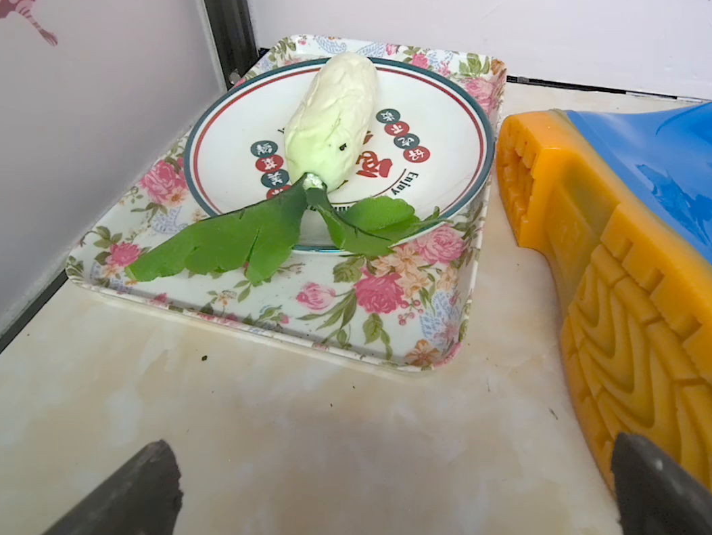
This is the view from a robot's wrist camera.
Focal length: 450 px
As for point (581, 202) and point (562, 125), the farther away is point (562, 125).
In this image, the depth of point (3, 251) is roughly 292 millimetres.
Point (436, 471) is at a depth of 187 millimetres.
